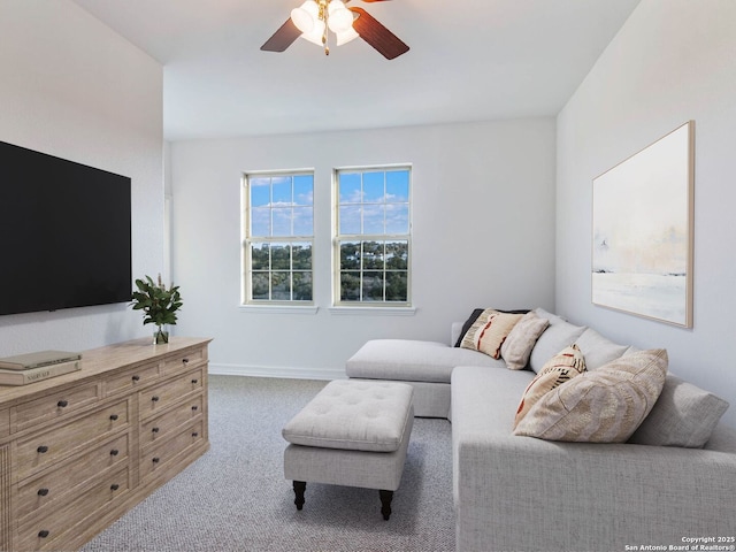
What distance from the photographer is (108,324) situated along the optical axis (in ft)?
8.33

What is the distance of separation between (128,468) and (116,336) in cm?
90

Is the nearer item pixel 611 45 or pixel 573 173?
pixel 611 45

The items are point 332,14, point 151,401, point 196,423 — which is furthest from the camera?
point 196,423

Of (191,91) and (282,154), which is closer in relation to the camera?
(191,91)

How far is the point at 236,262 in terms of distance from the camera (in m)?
4.70

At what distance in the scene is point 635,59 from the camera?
2311 mm

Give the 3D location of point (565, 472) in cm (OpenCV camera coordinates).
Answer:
(65, 65, 133)

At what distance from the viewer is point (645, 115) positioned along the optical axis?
7.20 feet

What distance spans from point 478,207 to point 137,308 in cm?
324

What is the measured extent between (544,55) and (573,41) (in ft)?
0.69

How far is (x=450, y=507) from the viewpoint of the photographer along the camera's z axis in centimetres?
204

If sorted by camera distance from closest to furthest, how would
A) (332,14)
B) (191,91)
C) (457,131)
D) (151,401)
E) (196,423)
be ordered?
(332,14), (151,401), (196,423), (191,91), (457,131)

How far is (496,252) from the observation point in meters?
4.18

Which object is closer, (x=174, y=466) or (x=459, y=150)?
(x=174, y=466)

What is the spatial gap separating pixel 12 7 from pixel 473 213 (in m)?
3.68

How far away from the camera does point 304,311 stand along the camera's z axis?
454 centimetres

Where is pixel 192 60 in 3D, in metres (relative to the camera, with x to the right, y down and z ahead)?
(-1.26, -1.55, 2.89)

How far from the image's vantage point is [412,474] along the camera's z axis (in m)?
2.37

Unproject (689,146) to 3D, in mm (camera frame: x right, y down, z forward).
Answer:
(1422, -573, 1778)

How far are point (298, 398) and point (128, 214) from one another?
7.06 feet

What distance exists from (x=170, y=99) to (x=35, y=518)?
3.24 metres

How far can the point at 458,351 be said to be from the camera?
11.6 feet
